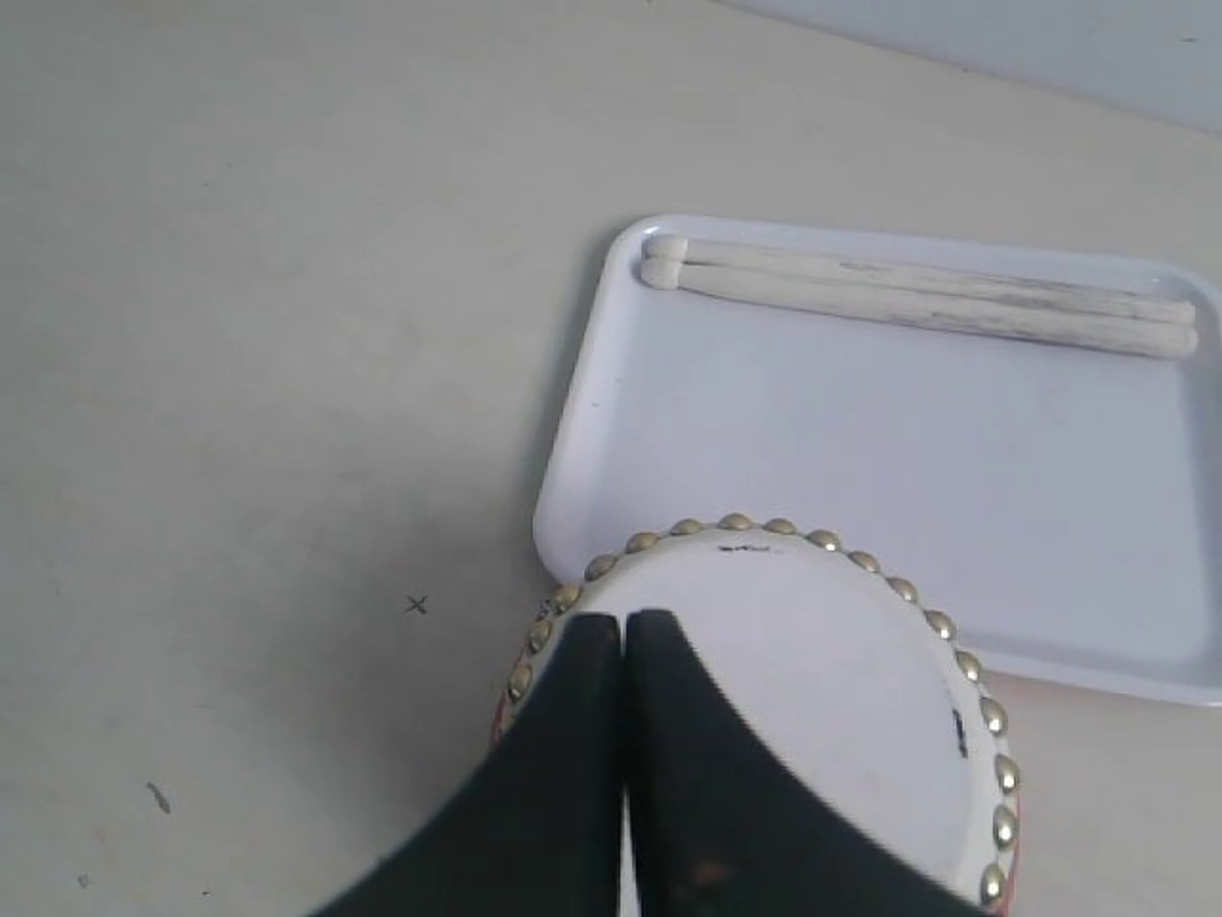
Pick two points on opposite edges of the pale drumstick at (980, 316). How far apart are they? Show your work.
Physical size ≈ 23.5 cm
Endpoints: (642, 273), (1195, 344)
Apparent size = sqrt((1195 - 642)^2 + (344 - 273)^2) = 558 px
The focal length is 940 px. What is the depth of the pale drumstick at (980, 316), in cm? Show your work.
Depth = focal length * physical size / apparent size = 940 * 23.5 / 558 = 39.6 cm
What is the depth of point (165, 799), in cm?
33.1
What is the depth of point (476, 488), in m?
0.388
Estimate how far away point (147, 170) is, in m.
0.502
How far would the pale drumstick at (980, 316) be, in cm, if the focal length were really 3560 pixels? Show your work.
Depth = focal length * physical size / apparent size = 3560 * 23.5 / 558 = 149.9 cm
